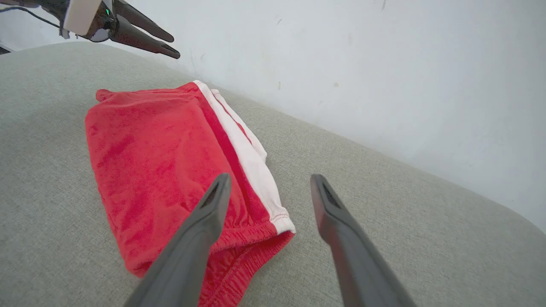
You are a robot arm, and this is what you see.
Say the depth of the pale wall at 384,64.
1: 71 cm
2: 39 cm
3: 21 cm
2

Tell which is farther away: pixel 201,226 or pixel 381,192.
1: pixel 201,226
2: pixel 381,192
2

How much distance lies between pixel 113,262 and pixel 42,222, point to point?
1: 11 cm
2: 8 cm
2

Judging by depth only, is pixel 466,192 nearer to the viewer than pixel 113,262?
1: No
2: Yes
1

Is pixel 42,222 less than 7 cm away from where the picture was taken?
1: Yes
2: No
2

Give the depth of pixel 333,119 relative to the camera.
1: 30 cm
2: 18 cm
3: 50 cm
3

Compute the depth of pixel 178,154 in camera coordinates.
1: 56 cm
2: 22 cm
3: 14 cm
4: 35 cm
2

